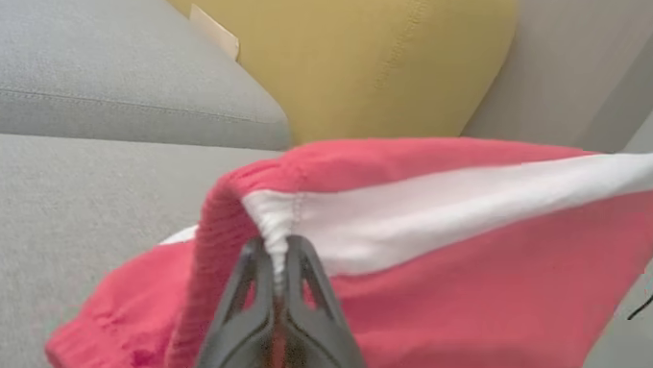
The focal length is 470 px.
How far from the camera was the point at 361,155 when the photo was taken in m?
0.125

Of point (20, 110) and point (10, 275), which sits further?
point (20, 110)

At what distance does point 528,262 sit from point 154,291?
0.461 feet

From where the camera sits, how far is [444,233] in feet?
0.453

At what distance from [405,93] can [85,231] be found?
0.601 m

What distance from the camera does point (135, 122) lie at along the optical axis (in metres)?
0.581

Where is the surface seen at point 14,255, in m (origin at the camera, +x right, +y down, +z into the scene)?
(-0.163, 0.037, 0.227)

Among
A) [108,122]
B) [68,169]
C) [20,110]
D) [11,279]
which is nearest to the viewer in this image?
[11,279]

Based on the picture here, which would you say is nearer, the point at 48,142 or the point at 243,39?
the point at 48,142

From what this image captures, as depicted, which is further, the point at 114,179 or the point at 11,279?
the point at 114,179

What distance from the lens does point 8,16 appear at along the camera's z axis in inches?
22.57

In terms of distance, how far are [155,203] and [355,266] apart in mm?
238

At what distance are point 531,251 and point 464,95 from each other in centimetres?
73.7

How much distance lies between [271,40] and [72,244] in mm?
733

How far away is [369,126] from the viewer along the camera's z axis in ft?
2.580

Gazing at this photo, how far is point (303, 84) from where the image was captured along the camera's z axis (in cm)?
84.4

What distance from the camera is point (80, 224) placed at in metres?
0.270

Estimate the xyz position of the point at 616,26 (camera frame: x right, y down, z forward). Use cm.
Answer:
(46.4, -25.3, 80.8)

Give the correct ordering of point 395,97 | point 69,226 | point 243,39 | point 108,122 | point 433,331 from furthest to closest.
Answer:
point 243,39, point 395,97, point 108,122, point 69,226, point 433,331

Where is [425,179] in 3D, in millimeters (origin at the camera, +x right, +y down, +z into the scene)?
(28, -1, 138)

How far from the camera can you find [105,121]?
55.5cm

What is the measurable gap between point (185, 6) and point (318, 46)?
532 mm

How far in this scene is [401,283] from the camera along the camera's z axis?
13.6 centimetres
